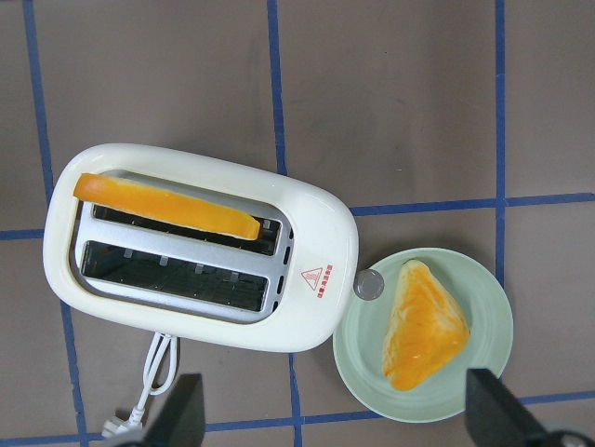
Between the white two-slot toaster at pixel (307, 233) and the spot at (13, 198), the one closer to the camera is the white two-slot toaster at pixel (307, 233).
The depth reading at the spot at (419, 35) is 0.451 m.
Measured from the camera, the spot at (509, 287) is 0.493 m away.
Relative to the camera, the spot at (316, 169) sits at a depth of 0.464 m.
